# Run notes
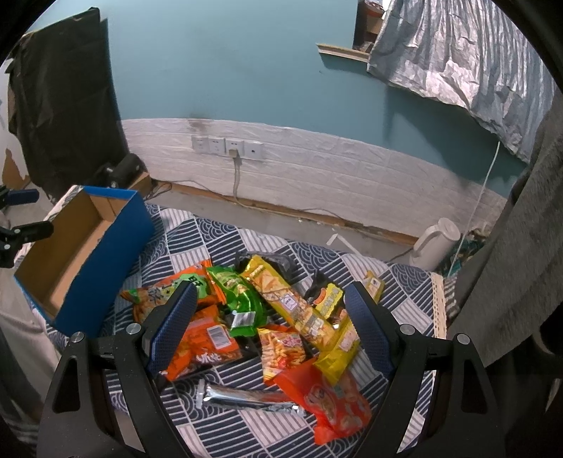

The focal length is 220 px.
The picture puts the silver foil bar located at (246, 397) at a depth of 23.4 cm.
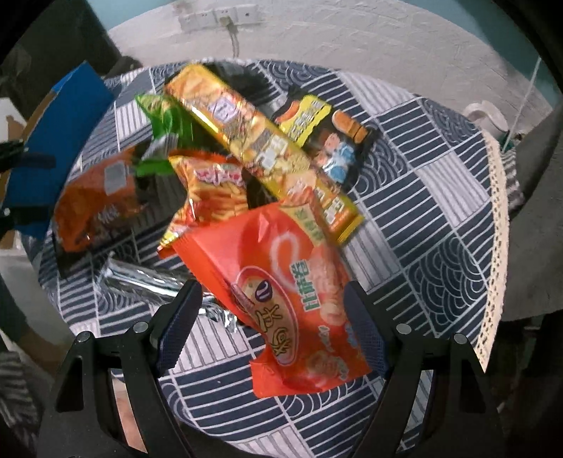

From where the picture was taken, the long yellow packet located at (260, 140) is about 16.1 cm away.
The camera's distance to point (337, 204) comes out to 16.5 cm.
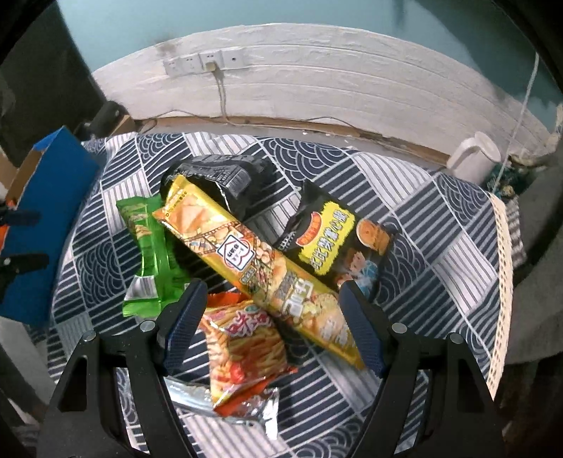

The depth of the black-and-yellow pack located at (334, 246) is 17.7 cm.
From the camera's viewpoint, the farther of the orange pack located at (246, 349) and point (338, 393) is point (338, 393).
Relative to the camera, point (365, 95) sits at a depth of 57.3 cm.
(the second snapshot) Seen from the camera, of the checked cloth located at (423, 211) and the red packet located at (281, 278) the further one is the checked cloth.
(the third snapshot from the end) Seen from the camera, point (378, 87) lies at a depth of 53.9 cm.
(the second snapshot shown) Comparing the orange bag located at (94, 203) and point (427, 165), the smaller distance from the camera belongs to the orange bag located at (94, 203).
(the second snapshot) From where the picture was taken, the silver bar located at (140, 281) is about 15.5 cm away.
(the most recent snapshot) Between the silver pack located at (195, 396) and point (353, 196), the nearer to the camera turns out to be the silver pack located at (195, 396).
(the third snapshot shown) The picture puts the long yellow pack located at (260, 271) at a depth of 15.2 cm.
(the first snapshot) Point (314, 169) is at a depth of 84.4 cm.
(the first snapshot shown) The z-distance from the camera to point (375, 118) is 62.4 cm.
